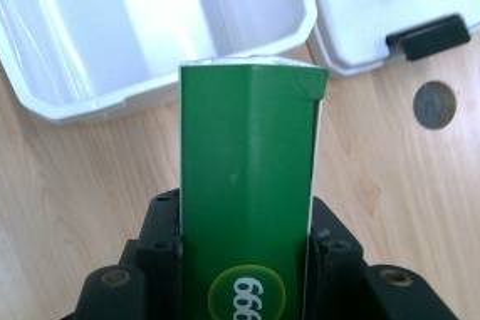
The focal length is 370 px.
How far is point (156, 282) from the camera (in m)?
0.078
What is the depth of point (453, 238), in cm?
38.6
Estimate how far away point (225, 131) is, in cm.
7.6
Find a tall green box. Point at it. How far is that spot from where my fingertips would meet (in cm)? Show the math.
Where the fingertips would meet: at (232, 221), depth ≈ 11.2 cm
Tall green box: at (252, 98), depth ≈ 7.4 cm
Ahead = object depth - fingertip depth = 7.4 - 11.2 = -3.8 cm
Right of the fingertips ≈ 0.1 cm
Down from the fingertips ≈ -2.7 cm
Distance = √(ahead² + right² + down²) = √((-3.8)² + 0.1² + (-2.7)²) = 4.7 cm
